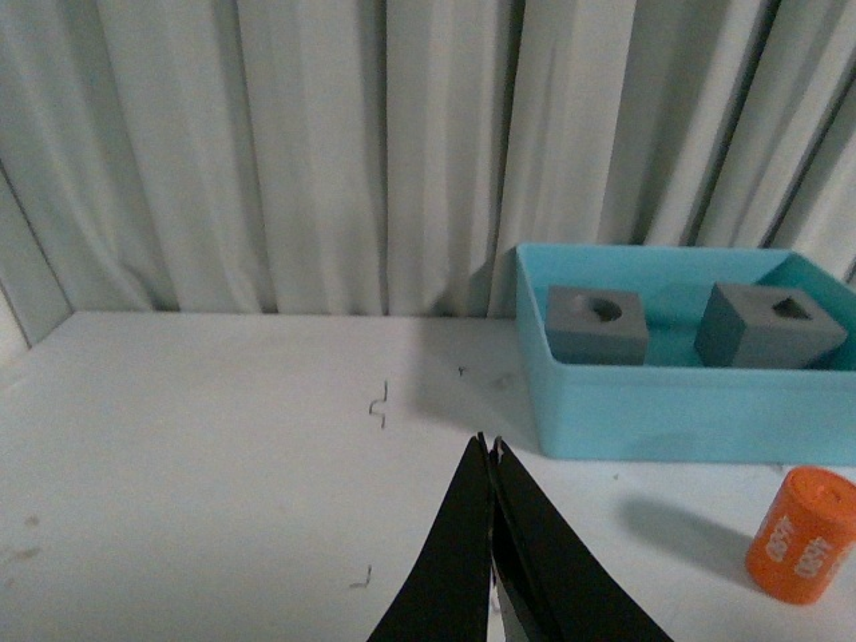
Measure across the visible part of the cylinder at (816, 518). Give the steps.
Real size ~ 9.4 cm
Opposite edges: (775, 599), (839, 475)
Apparent size = sqrt((839 - 775)**2 + (599 - 475)**2) = 140 px
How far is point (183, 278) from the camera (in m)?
0.610
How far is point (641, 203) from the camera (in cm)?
58.9
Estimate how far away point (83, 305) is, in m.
0.639
